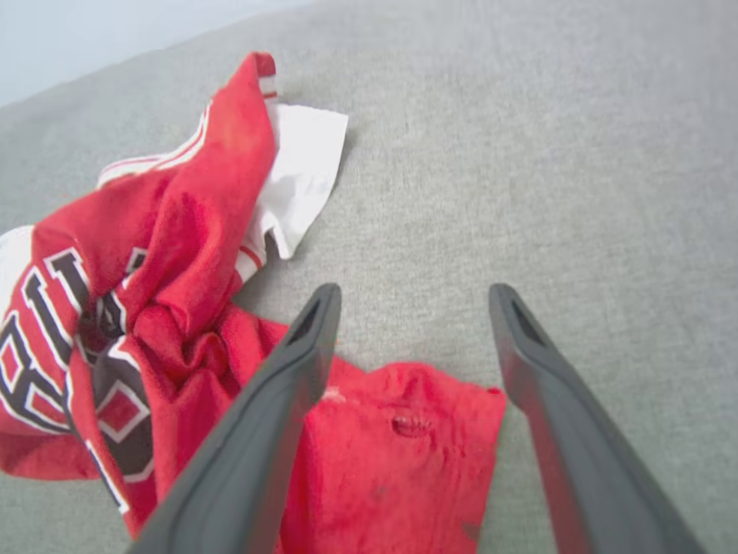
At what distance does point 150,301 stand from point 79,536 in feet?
0.426

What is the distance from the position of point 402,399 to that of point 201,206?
0.129 meters

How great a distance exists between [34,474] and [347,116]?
24.9cm

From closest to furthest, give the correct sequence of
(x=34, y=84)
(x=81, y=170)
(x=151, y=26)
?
1. (x=81, y=170)
2. (x=151, y=26)
3. (x=34, y=84)

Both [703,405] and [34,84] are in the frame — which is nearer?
[703,405]

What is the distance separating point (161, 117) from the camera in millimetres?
315

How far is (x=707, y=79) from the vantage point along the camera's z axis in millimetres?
187

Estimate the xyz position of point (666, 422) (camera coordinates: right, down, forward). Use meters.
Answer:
(0.118, 0.058, 0.135)

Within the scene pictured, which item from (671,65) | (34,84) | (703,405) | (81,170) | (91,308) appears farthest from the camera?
(34,84)

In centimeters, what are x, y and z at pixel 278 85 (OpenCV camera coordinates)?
(-6.8, -14.5, 28.8)

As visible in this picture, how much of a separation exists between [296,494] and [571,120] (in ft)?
0.767

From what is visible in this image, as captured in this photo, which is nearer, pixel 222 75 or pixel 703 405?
pixel 703 405

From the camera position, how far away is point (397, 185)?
211mm

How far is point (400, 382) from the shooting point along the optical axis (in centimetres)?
16.1

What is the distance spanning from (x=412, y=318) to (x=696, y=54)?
235 millimetres

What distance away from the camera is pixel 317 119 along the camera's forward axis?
230mm

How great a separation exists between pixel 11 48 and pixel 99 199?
0.689 metres

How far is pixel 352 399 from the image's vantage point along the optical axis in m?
0.164

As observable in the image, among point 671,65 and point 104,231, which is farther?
point 671,65

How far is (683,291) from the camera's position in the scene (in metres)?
0.149

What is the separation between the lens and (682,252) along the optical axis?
154 mm

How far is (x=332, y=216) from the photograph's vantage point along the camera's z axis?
0.214m

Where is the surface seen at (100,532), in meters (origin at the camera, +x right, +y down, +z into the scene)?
(-0.133, 0.126, 0.192)
